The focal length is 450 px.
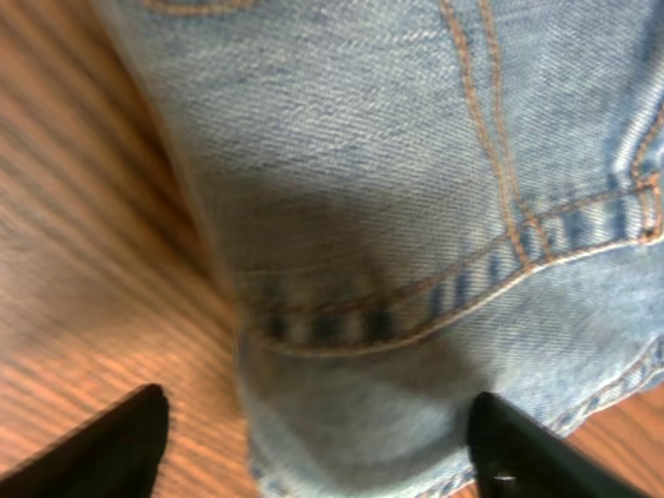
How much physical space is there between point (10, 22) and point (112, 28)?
1.9cm

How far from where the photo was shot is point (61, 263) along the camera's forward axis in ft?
0.35

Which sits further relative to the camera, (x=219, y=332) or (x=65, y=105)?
(x=219, y=332)

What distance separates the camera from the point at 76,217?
103 millimetres

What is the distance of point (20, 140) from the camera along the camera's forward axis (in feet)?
0.30

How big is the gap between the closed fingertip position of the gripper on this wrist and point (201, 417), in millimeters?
67

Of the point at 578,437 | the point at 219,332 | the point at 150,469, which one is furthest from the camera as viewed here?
the point at 578,437

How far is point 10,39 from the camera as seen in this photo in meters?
0.08

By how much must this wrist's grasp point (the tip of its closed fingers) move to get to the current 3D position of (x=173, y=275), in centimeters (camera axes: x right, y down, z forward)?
(-3.9, -2.7, 2.4)

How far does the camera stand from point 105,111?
96mm

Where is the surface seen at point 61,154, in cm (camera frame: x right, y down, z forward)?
(-5.9, -2.1, 9.6)

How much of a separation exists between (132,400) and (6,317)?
5.1 centimetres

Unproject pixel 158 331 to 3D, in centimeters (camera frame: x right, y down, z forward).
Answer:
(-4.9, 2.3, 12.5)

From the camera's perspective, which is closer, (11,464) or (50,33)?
(50,33)

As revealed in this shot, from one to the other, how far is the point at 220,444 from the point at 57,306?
0.07 m

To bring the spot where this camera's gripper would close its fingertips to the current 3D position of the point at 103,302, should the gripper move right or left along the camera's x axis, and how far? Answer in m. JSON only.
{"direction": "left", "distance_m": 0.057}

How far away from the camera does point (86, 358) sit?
0.12 metres

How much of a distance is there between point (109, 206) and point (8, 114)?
27mm

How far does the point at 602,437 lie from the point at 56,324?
11.86 inches

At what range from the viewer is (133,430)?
3.00 inches

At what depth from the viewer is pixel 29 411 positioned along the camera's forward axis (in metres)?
0.12

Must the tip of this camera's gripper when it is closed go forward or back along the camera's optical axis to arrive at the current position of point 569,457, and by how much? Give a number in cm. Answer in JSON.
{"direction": "back", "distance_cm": 3.0}

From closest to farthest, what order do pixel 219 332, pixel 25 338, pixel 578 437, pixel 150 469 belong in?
pixel 150 469 < pixel 25 338 < pixel 219 332 < pixel 578 437

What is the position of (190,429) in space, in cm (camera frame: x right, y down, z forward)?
(-4.6, 5.9, 14.5)

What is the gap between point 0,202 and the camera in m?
0.10

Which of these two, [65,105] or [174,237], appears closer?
[65,105]

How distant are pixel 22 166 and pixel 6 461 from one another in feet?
0.29
